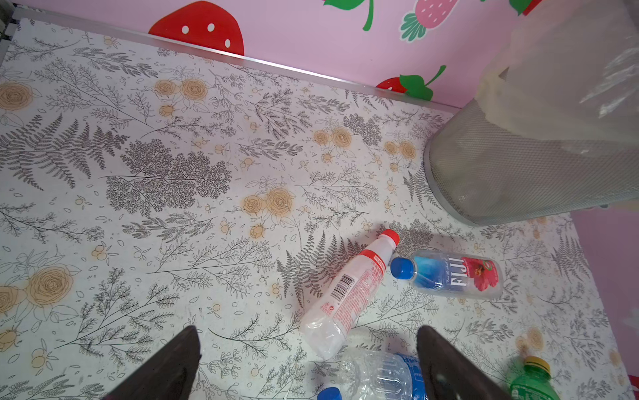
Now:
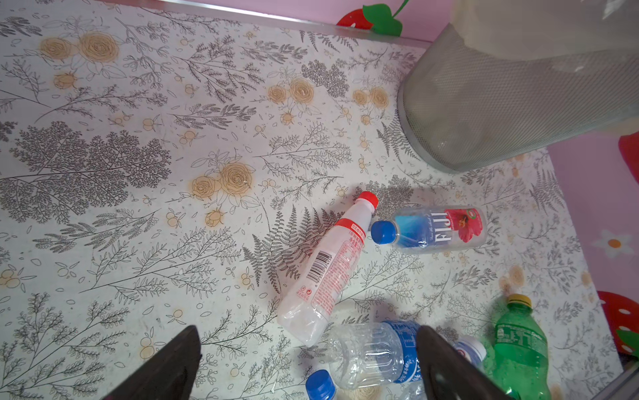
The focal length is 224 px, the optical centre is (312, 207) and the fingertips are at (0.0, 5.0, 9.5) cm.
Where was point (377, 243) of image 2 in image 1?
[395, 278]
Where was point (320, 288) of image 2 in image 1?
[341, 307]
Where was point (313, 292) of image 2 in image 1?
[335, 309]
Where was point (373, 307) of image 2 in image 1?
[386, 339]
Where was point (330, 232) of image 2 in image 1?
[353, 260]
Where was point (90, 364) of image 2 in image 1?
[142, 336]
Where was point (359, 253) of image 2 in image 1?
[378, 283]
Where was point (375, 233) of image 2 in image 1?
[395, 268]
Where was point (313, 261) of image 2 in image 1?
[337, 282]
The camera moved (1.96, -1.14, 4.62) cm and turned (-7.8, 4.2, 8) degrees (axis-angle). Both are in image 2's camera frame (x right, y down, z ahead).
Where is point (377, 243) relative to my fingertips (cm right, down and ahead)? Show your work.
Same point in image 1: (395, 278)
Lens distortion: small
With the camera's turn undone = (395, 278) rotated by (7.8, -4.2, -8) degrees = (381, 234)
Disparity in y = 234 − 243 = -9 px, too small to triangulate
Estimated depth ≈ 31.2 cm
Right of the camera ≈ 9.1 cm
Down from the camera ≈ 4.8 cm
Offset = (right, down, depth) − fingertips = (9.1, 4.8, 31.2) − (0.0, 5.0, 9.5) = (9.1, -0.2, 21.7) cm
If I closed now, would that point be between the fingertips? no
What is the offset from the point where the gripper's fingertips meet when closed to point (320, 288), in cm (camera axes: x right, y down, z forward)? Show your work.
Same point in image 1: (341, 307)
Lens distortion: small, but non-square pixels can throw off triangulation
Estimated depth ≈ 24.4 cm
Right of the camera ≈ 0.9 cm
Down from the camera ≈ 8.3 cm
Offset = (right, down, depth) − fingertips = (0.9, 8.3, 24.4) − (0.0, 5.0, 9.5) = (0.9, 3.3, 14.9) cm
If I closed now, would that point be between the fingertips? no
